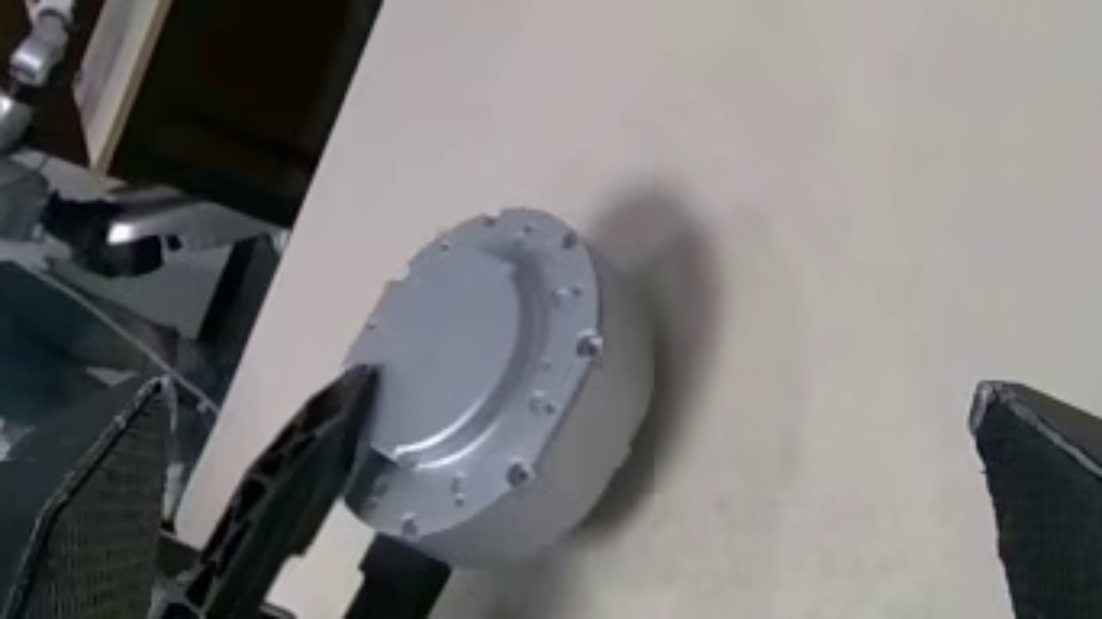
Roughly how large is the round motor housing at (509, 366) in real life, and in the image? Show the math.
Actual span ≈ 8.5 cm
Edge pixels: (407, 543), (581, 242)
Apparent span = √((581 − 407)² + (543 − 242)²) = 348 px
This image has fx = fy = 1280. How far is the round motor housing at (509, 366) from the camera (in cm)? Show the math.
Distance = focal length × actual span ÷ apparent span = 1280 × 8.5 ÷ 348 = 31.3 cm
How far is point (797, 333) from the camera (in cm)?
27.6
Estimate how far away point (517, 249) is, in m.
0.331
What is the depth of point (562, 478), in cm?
29.8
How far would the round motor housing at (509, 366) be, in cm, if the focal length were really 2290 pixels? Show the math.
Distance = focal length × actual span ÷ apparent span = 2290 × 8.5 ÷ 348 = 55.9 cm
